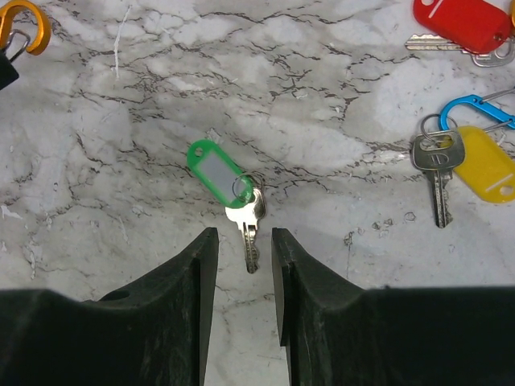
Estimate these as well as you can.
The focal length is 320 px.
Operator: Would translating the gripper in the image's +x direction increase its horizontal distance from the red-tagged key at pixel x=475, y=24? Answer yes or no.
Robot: No
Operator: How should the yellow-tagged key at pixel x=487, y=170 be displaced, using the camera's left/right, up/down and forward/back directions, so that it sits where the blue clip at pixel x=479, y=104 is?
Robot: 5 millimeters left / 34 millimeters up / 2 millimeters back
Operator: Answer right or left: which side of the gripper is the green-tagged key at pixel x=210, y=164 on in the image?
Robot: Left
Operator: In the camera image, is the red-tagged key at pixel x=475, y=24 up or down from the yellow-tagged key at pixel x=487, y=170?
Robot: Up
